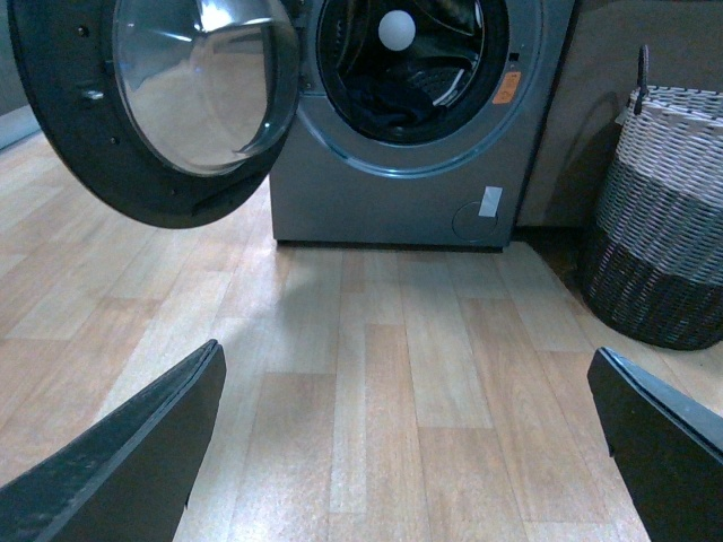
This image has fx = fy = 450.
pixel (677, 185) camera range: 81 centimeters
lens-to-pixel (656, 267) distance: 89 centimeters
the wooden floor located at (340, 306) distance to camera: 97 centimeters
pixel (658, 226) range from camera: 86 centimeters
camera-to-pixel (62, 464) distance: 7 centimeters
